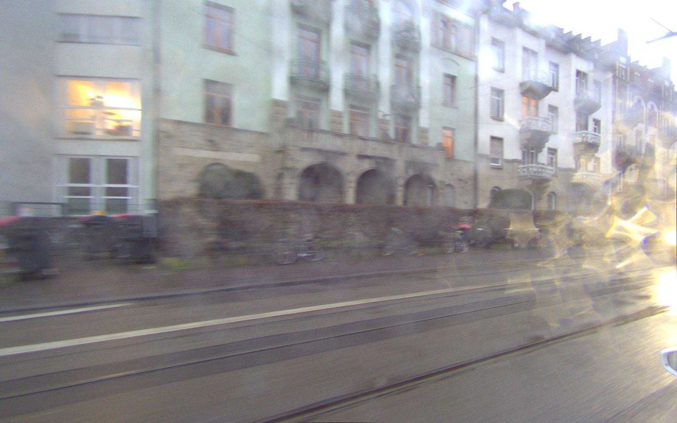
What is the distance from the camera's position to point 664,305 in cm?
611

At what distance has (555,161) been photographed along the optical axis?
3012cm

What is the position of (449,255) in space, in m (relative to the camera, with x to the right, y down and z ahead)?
(4.09, 1.49, 13.11)

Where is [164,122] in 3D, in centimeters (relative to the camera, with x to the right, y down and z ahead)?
(-748, -373, 1472)

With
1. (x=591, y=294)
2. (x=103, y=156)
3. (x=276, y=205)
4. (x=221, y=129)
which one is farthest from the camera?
(x=103, y=156)

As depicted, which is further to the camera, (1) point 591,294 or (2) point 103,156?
(2) point 103,156

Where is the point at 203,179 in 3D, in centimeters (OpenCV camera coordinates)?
(-437, -107, 1106)

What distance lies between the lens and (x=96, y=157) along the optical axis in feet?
56.4

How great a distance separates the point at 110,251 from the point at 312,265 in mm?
7049

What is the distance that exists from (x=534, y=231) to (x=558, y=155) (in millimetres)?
16220

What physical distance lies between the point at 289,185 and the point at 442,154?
32.1ft

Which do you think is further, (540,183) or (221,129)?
(540,183)

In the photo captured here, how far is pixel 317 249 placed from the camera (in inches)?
458

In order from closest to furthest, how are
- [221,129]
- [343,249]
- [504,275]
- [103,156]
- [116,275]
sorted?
1. [116,275]
2. [504,275]
3. [343,249]
4. [221,129]
5. [103,156]

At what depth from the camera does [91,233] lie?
11248 millimetres

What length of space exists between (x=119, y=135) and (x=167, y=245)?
35.4 feet

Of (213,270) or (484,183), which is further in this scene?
(484,183)

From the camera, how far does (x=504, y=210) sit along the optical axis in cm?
1718

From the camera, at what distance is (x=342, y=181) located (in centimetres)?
1708

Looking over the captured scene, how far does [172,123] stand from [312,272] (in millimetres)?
10151

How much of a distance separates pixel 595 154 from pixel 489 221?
964 inches

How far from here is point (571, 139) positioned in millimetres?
30773

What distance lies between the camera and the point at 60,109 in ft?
56.4
